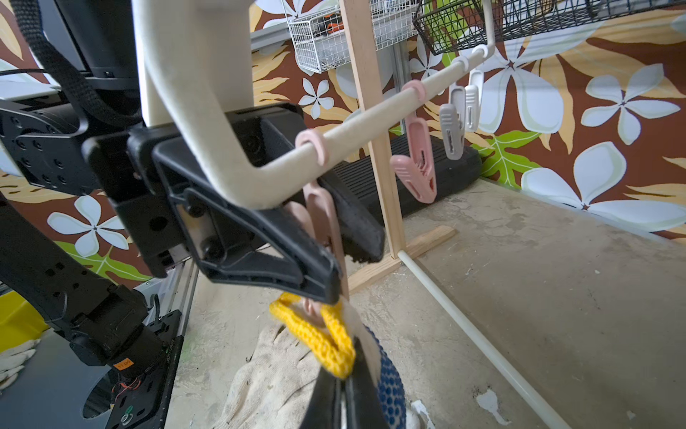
What depth would a depth sensor at the camera report for the point at (110, 242)? A rough figure will do.

59 cm

Tell me the distance from the viewpoint to the point at (512, 129). A rough figure will do.

49 cm

how about the point at (476, 402), is it farther than 10 cm from the camera
(Y/N)

Y

Checking: how far is the point at (104, 218) from the point at (512, 129)? A rough figure will do.

93 cm

Which would the camera see as farther away: the point at (162, 409) or the point at (104, 218)?

The point at (104, 218)

Could you check which is nearer to the camera, the point at (253, 377) or the point at (553, 387)?

The point at (553, 387)

